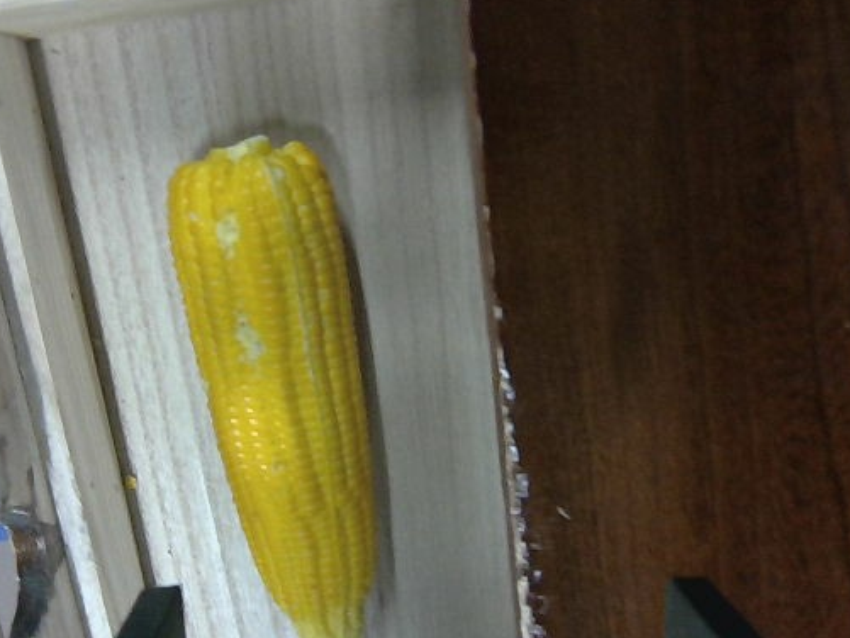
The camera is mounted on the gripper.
- Should the arm shift up or down, in the image from its camera, to be aimed at the drawer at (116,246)?
= up
- Would the gripper have to move left or right to meet the corn?
= left
- How far sideways must you move the gripper to be aligned with the drawer in centimetres? Use signs: + is right.
= -9.4
- how far sideways is the box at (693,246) from the tool tip
[centimetres] Positive means right.
= +6.7
